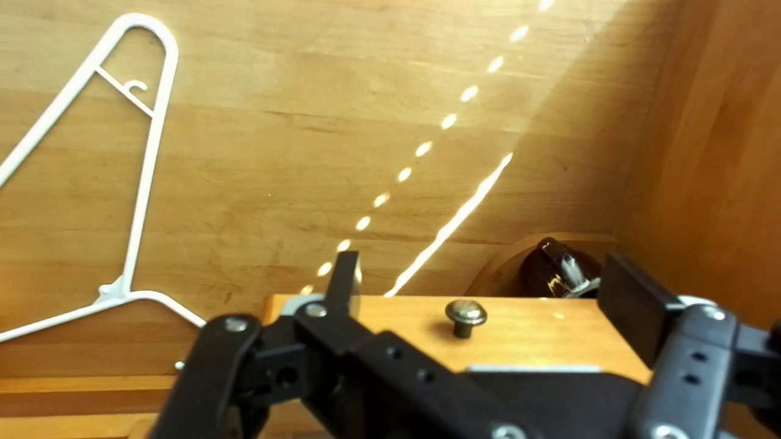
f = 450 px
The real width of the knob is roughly 17 mm.
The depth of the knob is 229 mm.
